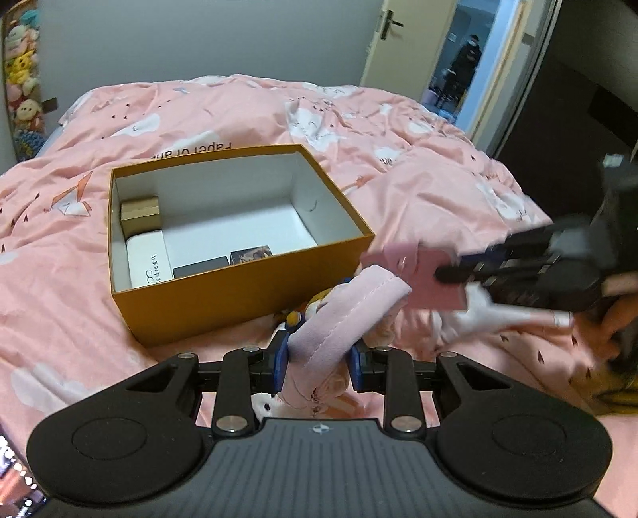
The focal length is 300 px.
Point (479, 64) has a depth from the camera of 258 centimetres.
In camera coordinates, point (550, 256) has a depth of 18 centimetres.
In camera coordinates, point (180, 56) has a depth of 143 centimetres.
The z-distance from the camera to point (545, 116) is 144 centimetres.
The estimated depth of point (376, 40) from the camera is 170 centimetres.
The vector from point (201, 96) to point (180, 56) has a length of 138 centimetres.
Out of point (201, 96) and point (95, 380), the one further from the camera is point (201, 96).
